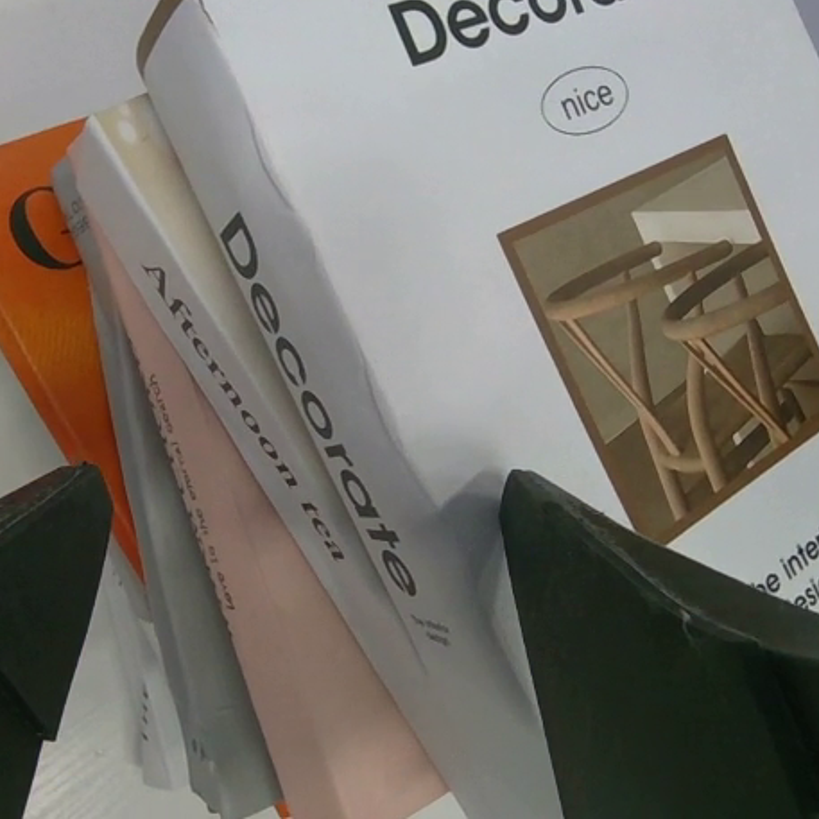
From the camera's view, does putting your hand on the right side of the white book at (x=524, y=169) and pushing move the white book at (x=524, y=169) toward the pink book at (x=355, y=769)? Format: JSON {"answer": "yes"}
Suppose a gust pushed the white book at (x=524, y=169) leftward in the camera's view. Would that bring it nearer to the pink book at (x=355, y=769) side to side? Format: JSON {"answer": "yes"}
